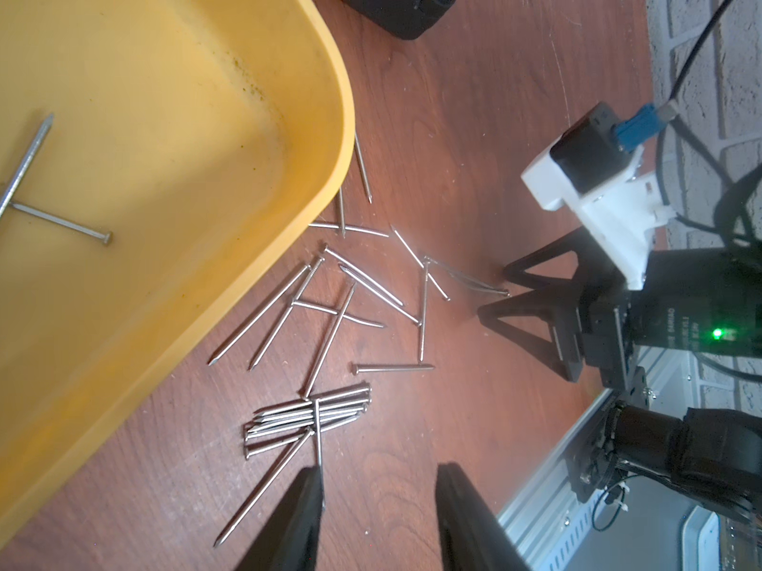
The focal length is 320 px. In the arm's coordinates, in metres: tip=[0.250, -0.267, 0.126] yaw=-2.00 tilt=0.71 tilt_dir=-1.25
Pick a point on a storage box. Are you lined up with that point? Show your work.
Storage box: at (228, 148)
Where the gripper would land, going straight down: (279, 384)
Gap right in the image ≈ -0.028 m
Gap up in the image ≈ 0.123 m
Image right, in the arm's axes = (cos(yaw), sin(yaw)) = (cos(-2.00), sin(-2.00)) = (-0.416, -0.909)
Image up, in the arm's axes = (-sin(yaw), cos(yaw)) = (0.909, -0.416)
Move = gap right × image right + gap up × image up = -0.028 × (-0.416, -0.909) + 0.123 × (0.909, -0.416) = (0.123, -0.026) m
Target = tip + move = (0.250, -0.267) + (0.123, -0.026) = (0.373, -0.293) m
Length of the move = √(0.123² + (-0.026)²) = 0.126 m
Lined up (within 0.02 m)? 0.126 ≥ 0.02, so no
